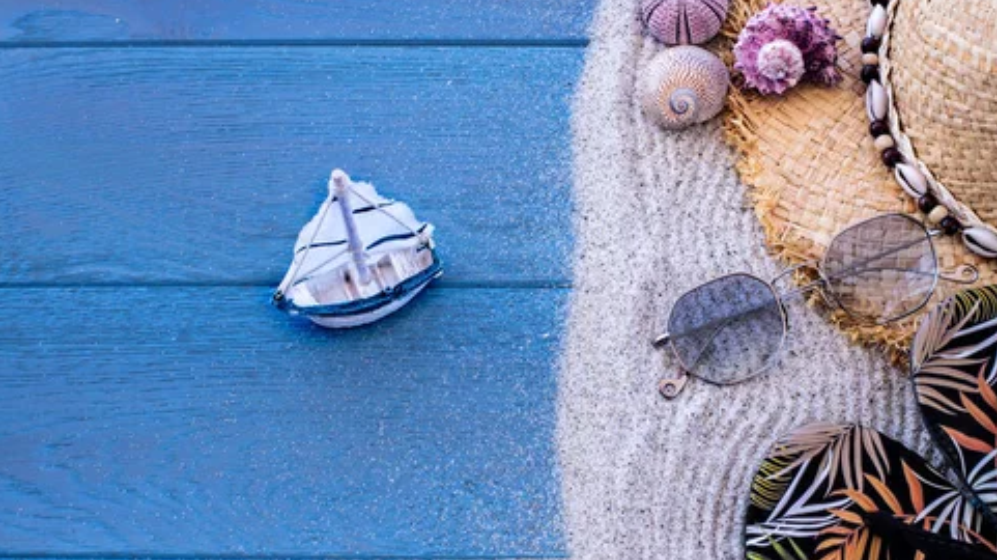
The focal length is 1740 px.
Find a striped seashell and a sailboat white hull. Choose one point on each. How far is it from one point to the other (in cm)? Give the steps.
Striped seashell: at (685, 88), depth ~ 79.0 cm
Sailboat white hull: at (365, 316), depth ~ 79.3 cm
Gap across the image ~ 17.8 cm
Depth gap = 79.3 - 79.0 = 0.3 cm
Total distance = sqrt(gap across the image**2 + depth gap**2) = sqrt(17.8**2 + 0.3**2) = 17.8 cm
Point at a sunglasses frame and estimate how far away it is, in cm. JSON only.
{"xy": [815, 285], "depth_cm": 78.4}
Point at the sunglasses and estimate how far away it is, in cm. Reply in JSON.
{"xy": [757, 310], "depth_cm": 78.5}
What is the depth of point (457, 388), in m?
0.794
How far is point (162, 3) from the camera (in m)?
0.844
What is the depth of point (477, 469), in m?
0.784
